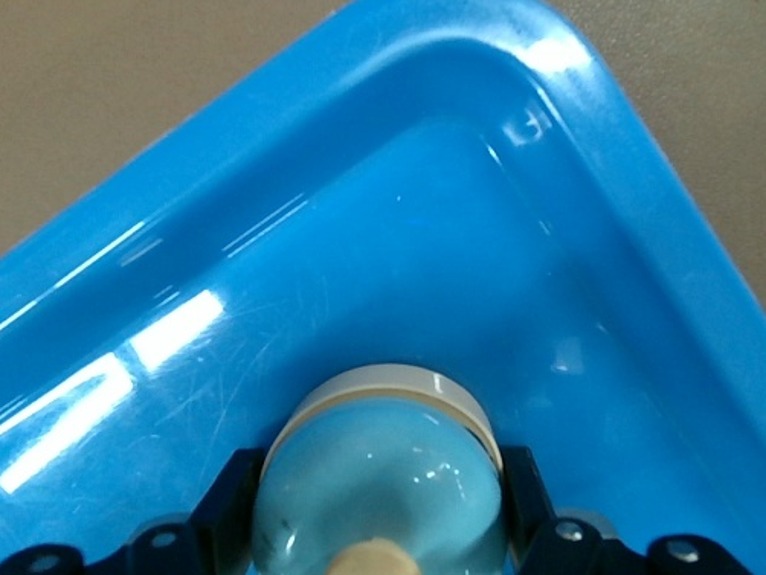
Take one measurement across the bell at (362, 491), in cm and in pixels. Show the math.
True size ≈ 5.3 cm
Opposite edges: (258, 491), (501, 491)
Apparent size = 501 - 258 = 243 px
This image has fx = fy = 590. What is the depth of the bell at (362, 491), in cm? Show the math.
Depth = focal length · true size / apparent size = 590 · 5.3 / 243 = 12.9 cm
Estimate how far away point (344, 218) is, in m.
0.147
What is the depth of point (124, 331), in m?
0.149
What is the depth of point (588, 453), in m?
0.151
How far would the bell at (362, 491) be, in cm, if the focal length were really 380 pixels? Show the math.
Depth = focal length · true size / apparent size = 380 · 5.3 / 243 = 8.3 cm
